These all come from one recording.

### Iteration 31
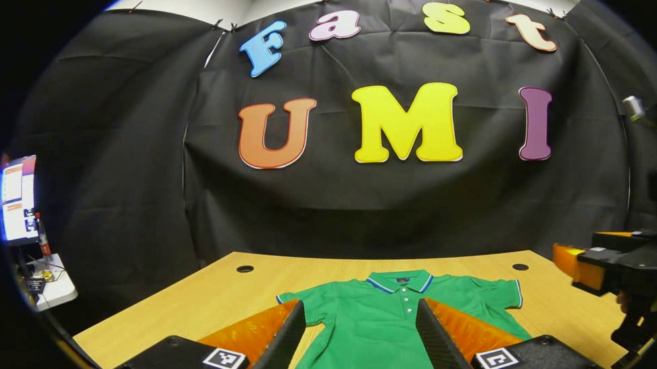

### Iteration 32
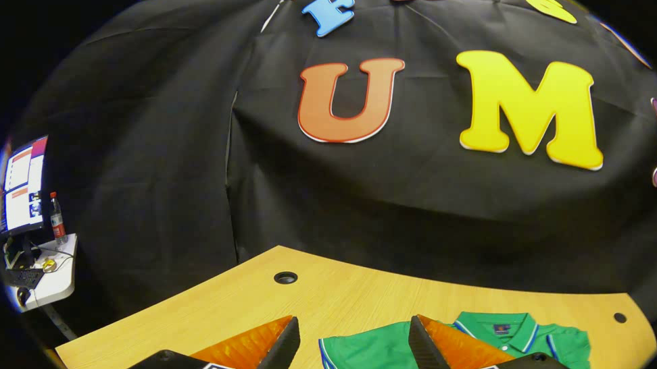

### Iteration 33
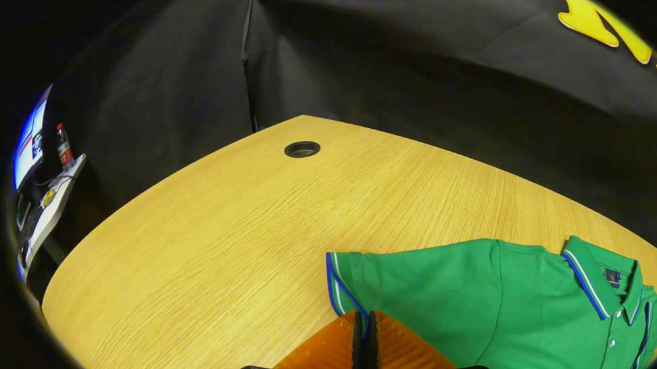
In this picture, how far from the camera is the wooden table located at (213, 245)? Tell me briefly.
The camera is 17.7 centimetres from the wooden table located at (213, 245).
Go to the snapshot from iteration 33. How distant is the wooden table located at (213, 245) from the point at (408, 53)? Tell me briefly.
Close to 42.3 centimetres.
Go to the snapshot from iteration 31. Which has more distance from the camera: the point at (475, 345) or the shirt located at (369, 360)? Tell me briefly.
That would be the shirt located at (369, 360).
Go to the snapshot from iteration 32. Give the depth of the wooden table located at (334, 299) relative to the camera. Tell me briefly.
Around 36.2 centimetres.
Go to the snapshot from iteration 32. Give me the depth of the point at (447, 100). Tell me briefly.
It's roughly 44.0 centimetres from the lens.
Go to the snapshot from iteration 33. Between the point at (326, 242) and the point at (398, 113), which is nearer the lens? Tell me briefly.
The point at (326, 242), I think.
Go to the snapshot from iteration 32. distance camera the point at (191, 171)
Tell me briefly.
The depth is 67.8 centimetres.
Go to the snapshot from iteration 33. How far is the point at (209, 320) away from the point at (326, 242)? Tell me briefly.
12.6 centimetres or so.
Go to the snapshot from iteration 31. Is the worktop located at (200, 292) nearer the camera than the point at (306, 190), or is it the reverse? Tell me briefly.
Going with the worktop located at (200, 292).
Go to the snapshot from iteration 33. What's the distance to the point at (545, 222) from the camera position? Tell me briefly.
Its depth is about 15.7 centimetres.
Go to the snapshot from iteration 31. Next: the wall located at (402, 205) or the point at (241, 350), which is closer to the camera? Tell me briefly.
It's the point at (241, 350).
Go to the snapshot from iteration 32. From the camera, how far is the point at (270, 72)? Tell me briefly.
About 69.9 centimetres from the camera.
